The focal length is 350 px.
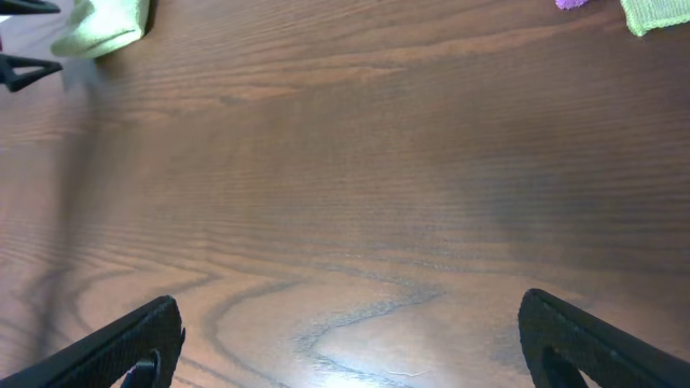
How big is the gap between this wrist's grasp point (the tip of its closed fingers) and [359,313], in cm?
16.3

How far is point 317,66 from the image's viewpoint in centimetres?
33.8

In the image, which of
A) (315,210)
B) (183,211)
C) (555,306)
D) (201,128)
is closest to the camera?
(555,306)

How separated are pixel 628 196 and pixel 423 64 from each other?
171 mm

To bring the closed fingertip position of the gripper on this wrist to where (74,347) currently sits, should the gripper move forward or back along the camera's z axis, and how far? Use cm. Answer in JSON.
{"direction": "back", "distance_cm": 2.7}

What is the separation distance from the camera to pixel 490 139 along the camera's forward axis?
24.8 cm

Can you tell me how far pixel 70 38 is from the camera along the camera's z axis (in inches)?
20.14

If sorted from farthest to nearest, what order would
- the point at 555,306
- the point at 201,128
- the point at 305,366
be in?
1. the point at 201,128
2. the point at 305,366
3. the point at 555,306

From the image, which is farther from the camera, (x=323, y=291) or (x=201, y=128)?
(x=201, y=128)

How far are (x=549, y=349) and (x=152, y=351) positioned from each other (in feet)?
0.30

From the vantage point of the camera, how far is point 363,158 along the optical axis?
0.28 m

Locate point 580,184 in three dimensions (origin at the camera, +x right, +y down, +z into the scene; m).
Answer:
(0.148, -0.005, 0.216)

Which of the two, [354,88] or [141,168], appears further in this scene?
[141,168]

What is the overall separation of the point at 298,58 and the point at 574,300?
0.31 m

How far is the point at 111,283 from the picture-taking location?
1.199 ft

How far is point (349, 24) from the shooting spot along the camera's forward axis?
33.6 centimetres

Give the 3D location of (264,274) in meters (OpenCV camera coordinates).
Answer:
(-0.064, 0.068, 0.291)

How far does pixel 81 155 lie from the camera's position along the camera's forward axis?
1.531ft

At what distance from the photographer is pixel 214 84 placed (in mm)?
394

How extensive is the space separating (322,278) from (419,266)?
0.247 feet

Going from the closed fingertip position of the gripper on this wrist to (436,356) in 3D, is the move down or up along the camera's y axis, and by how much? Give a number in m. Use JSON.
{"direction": "down", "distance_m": 0.069}

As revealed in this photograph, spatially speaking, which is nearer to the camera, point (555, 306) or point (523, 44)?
point (555, 306)

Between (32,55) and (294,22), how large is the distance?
601 millimetres

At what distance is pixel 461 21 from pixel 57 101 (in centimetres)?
60.5

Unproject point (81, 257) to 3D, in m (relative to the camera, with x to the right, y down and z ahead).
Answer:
(-0.301, 0.075, 0.400)

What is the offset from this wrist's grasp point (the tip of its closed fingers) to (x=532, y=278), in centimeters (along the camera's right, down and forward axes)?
(11.6, 1.8, 11.7)

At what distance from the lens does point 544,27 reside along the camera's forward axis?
10.05 inches
